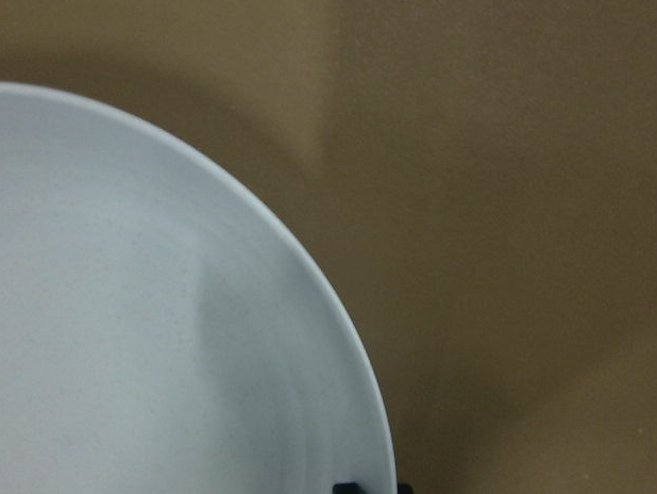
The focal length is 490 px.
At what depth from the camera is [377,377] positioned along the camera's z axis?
0.516ft

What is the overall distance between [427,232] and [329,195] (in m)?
0.032

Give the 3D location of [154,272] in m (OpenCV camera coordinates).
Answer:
(-0.054, 0.008, 0.152)

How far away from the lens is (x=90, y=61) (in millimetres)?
151

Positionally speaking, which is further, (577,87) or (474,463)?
(474,463)

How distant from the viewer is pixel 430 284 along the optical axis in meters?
0.150

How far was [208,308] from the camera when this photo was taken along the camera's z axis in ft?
0.496

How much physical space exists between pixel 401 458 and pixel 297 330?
0.060 metres

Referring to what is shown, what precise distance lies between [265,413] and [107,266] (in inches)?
2.64

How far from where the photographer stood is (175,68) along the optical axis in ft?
0.486

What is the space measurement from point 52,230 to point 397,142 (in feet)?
0.360

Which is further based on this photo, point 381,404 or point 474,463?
point 474,463

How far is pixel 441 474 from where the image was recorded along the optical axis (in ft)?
0.525

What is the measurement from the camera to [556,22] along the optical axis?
13.4 centimetres

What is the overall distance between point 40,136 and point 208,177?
51mm

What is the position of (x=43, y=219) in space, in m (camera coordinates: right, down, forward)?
(-0.089, -0.008, 0.153)

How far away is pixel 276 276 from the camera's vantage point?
0.134 m

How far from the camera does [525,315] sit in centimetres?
14.8

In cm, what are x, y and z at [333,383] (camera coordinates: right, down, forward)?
(0.1, 3.8, 13.6)

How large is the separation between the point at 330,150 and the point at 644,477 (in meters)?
0.141
